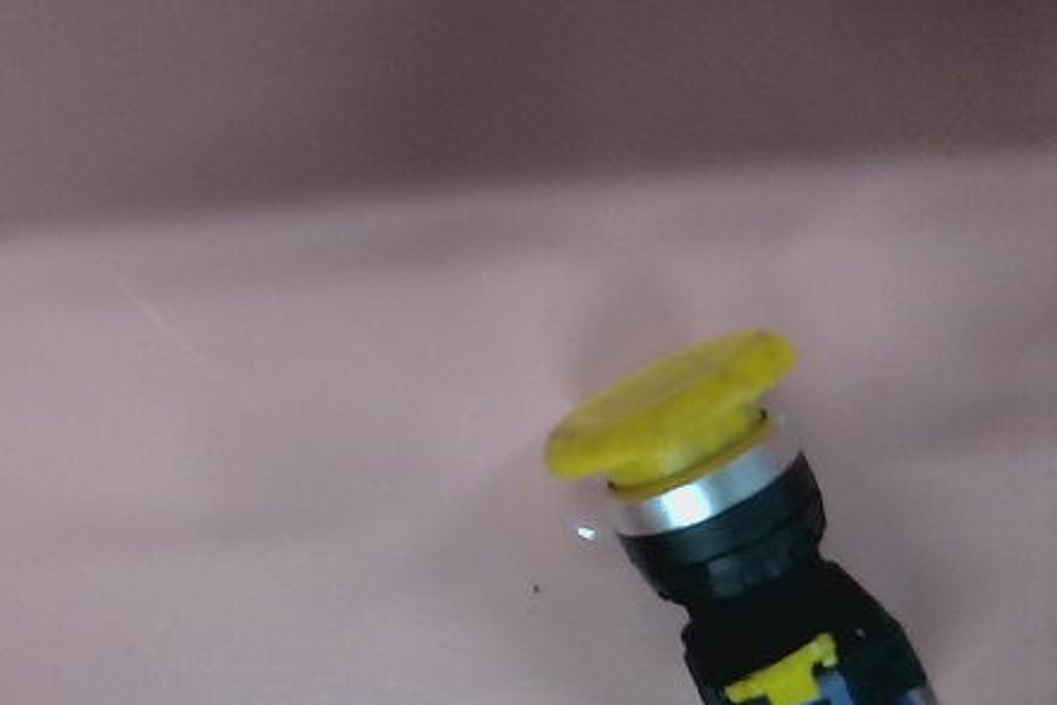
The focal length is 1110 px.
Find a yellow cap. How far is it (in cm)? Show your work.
Location: (654, 431)
Edges: (560, 477), (796, 359)
Size in pixels = sqrt((796 - 560)**2 + (477 - 359)**2) = 264 px
Actual size ~ 3.6 cm
Depth = focal length * actual size / size in pixels = 1110 * 3.6 / 264 = 15.1 cm
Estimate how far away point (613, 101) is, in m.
0.173
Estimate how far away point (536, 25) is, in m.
0.172
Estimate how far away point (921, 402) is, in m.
0.179
